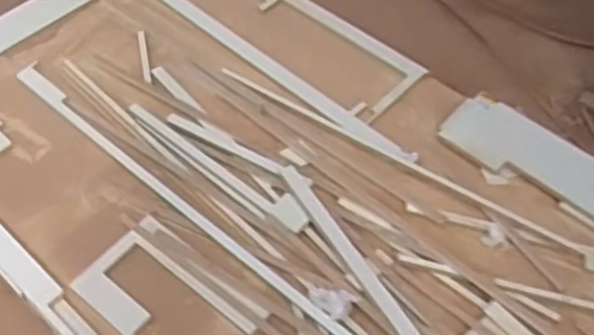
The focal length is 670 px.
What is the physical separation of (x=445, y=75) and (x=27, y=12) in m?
1.30

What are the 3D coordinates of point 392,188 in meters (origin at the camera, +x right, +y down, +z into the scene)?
(0.230, 0.052, 1.645)

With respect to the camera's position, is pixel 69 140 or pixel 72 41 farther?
pixel 72 41

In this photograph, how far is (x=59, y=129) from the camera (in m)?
1.70

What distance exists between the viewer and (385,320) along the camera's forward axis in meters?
1.43

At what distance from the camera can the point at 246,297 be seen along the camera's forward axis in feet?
4.82

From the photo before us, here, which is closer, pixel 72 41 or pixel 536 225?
pixel 536 225

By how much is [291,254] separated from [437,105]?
606 mm

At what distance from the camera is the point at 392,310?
1.44 metres

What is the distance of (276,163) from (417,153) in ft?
1.16

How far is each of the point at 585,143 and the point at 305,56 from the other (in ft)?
2.66

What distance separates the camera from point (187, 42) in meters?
1.90

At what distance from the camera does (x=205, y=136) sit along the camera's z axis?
1.70m

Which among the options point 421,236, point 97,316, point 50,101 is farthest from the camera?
point 50,101

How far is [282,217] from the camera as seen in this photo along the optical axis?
158.3cm

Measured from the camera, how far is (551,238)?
5.065ft

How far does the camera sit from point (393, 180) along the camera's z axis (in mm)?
1660

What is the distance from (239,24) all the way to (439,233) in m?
0.91

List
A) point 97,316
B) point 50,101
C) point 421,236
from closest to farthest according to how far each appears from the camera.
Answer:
point 97,316
point 421,236
point 50,101

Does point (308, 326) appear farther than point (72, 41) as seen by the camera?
No

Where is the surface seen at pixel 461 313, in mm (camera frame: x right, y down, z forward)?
(349, 310, 1461)

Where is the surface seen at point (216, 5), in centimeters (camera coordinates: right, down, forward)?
(-25.4, -50.9, 209.2)

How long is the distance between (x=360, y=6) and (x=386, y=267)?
1142 millimetres
